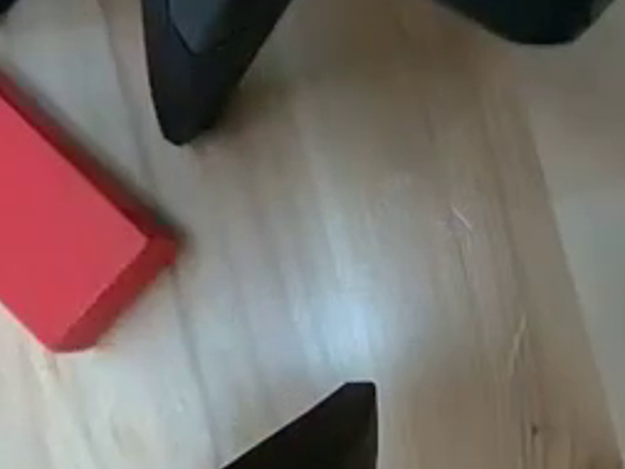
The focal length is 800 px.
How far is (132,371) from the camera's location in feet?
0.541

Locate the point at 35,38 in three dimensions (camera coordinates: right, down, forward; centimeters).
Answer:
(-5.5, -4.0, 17.7)

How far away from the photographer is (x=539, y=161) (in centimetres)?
15.1

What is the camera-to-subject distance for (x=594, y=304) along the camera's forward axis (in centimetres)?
14.5

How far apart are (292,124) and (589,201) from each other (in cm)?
6.0

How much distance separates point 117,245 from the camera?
0.154 meters

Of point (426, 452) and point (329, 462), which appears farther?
point (426, 452)

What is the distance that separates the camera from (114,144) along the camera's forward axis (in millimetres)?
171

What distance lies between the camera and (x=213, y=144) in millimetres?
166

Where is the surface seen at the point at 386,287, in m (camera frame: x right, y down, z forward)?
(0.015, 0.010, 0.155)

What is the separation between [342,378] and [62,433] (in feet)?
0.188

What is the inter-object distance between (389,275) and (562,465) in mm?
49

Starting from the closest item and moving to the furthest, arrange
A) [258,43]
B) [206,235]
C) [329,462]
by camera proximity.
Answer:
[329,462]
[258,43]
[206,235]

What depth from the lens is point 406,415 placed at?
0.151m

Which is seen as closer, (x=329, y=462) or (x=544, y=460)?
(x=329, y=462)

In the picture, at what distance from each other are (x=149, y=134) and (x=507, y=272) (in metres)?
0.077

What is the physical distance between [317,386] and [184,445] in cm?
2.9

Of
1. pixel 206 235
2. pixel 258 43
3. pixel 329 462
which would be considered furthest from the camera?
pixel 206 235

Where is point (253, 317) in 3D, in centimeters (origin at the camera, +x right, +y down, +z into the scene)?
(-1.1, 1.6, 16.0)

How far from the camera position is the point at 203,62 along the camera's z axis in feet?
0.460

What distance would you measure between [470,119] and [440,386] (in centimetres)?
5.2

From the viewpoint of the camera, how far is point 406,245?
0.508ft

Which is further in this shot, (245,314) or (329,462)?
(245,314)
